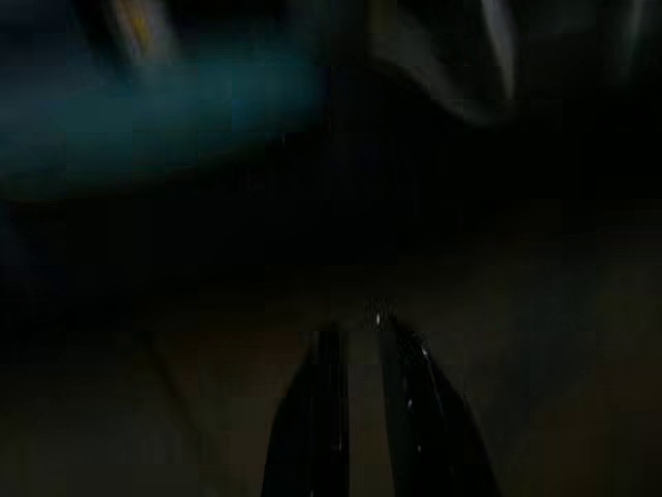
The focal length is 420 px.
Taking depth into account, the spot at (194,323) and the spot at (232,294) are 93 millimeters apart.
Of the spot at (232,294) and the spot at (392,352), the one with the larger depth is the spot at (232,294).
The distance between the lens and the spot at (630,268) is 875 millimeters.
